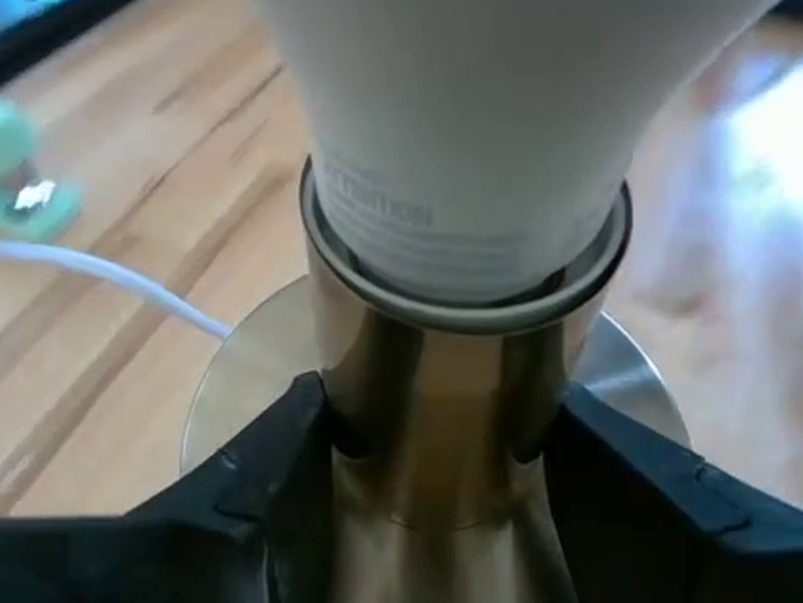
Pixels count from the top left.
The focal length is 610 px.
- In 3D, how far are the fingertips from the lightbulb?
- About 7.4 centimeters
